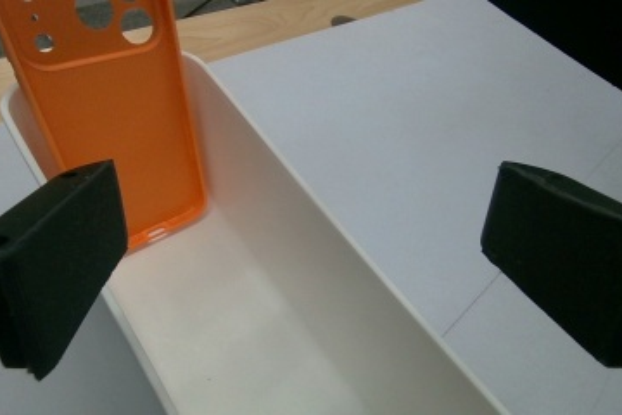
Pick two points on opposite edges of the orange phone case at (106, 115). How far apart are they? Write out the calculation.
Physical size ≈ 7.4 cm
Edge pixels: (38, 129), (187, 99)
Size in the image = sqrt((187 - 38)^2 + (129 - 99)^2) = 152 px
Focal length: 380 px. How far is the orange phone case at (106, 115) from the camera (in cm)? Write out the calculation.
Distance from the camera = focal length * physical size / size in the image = 380 * 7.4 / 152 = 18.5 cm
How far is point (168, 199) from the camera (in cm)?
23.7
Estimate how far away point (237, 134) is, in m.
0.195
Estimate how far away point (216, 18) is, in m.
0.425
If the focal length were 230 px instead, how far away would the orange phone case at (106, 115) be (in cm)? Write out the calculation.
Distance from the camera = focal length * physical size / size in the image = 230 * 7.4 / 152 = 11.2 cm
